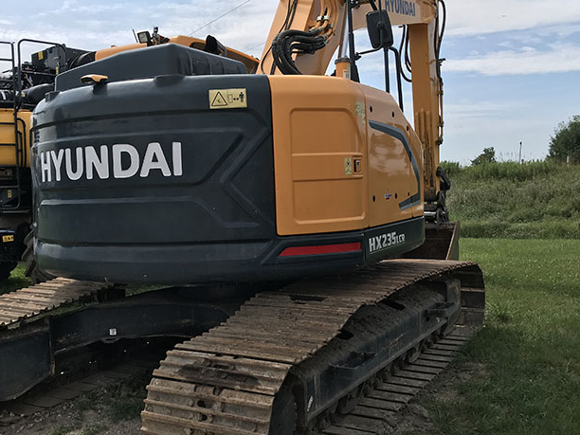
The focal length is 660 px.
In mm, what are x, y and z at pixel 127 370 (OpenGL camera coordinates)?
(-1311, -1231, -5293)

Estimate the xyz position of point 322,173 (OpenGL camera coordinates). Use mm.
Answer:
(189, 253, -3853)

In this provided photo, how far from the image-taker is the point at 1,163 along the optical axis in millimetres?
8056

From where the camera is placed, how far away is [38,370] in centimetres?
452

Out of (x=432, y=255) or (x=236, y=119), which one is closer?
(x=236, y=119)

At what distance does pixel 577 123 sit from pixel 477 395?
37326 millimetres

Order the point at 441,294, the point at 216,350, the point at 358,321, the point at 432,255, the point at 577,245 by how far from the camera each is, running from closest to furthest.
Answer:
the point at 216,350 → the point at 358,321 → the point at 441,294 → the point at 432,255 → the point at 577,245

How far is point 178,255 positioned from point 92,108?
1.02 metres

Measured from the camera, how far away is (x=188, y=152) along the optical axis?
147 inches

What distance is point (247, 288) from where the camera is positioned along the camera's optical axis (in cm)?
452

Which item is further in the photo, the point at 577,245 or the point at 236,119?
the point at 577,245

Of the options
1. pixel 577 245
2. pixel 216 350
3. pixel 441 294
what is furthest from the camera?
pixel 577 245

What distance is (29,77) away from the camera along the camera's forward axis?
8.79 m

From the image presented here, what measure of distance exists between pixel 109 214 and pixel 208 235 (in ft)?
2.06

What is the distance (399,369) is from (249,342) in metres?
2.04

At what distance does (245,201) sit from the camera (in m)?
3.76

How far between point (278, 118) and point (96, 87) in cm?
113

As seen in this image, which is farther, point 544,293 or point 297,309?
point 544,293

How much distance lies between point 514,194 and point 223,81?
21300 mm

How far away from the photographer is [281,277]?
3862 mm

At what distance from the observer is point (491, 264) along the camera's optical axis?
38.0 ft

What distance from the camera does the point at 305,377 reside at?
342cm

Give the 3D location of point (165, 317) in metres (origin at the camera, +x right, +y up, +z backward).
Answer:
(-0.87, -0.69, -4.56)
